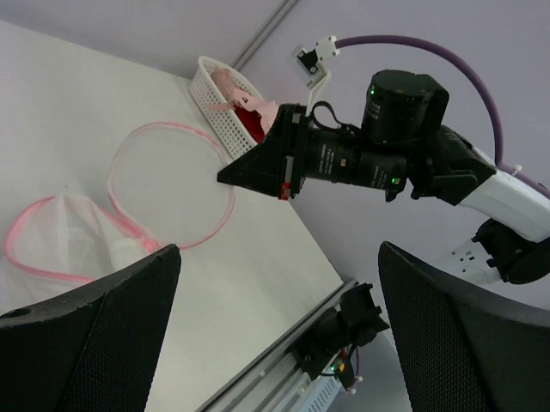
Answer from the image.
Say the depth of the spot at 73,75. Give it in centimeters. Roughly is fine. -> 62 cm
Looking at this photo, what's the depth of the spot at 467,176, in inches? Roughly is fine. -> 13 in
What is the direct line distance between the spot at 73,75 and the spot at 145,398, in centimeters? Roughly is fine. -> 68 cm
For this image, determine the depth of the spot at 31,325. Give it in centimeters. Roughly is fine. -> 6 cm
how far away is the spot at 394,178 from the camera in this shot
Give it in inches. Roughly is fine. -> 14 in
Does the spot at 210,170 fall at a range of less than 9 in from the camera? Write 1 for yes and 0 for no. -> 0
